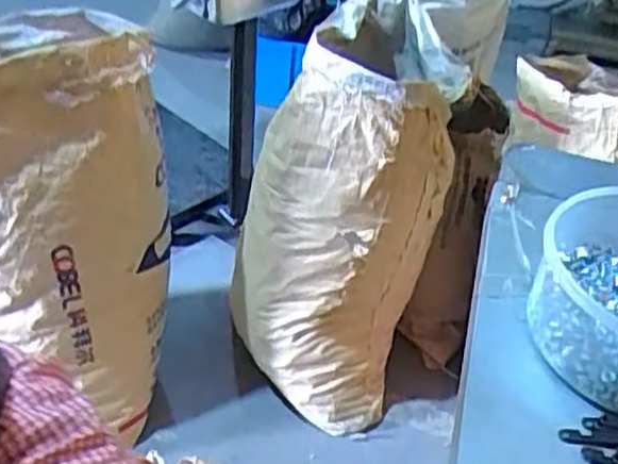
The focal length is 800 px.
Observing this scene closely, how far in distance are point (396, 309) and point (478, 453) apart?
0.971m

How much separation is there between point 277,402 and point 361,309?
0.245 m

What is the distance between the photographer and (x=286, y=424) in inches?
56.89

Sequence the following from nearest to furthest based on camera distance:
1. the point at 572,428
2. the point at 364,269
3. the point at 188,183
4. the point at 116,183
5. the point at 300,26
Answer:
the point at 572,428, the point at 116,183, the point at 364,269, the point at 188,183, the point at 300,26

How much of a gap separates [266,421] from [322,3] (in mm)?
1013

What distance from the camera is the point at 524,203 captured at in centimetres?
61.8

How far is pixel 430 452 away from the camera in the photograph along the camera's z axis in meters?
1.446

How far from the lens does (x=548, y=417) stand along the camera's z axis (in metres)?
0.456

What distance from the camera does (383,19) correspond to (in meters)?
1.315

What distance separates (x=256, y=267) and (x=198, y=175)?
527 millimetres

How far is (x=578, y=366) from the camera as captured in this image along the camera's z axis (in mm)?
465

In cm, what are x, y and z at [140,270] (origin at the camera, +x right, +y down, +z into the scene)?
(-26.4, 6.1, 127.4)

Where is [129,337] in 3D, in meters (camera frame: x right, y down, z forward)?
(-0.284, 0.168, 1.284)

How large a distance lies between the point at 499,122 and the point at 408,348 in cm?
47.5

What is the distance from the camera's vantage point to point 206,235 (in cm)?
179.0

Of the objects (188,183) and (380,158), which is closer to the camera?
(380,158)

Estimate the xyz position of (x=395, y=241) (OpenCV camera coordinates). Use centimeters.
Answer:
(14.0, 1.5, 130.4)

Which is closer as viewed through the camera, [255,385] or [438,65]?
[438,65]

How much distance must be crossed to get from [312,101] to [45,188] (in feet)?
1.265

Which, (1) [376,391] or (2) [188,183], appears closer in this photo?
(1) [376,391]

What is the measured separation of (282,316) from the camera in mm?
1346

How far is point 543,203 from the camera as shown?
60.8cm

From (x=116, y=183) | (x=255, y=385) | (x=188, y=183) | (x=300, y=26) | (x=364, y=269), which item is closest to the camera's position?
(x=116, y=183)
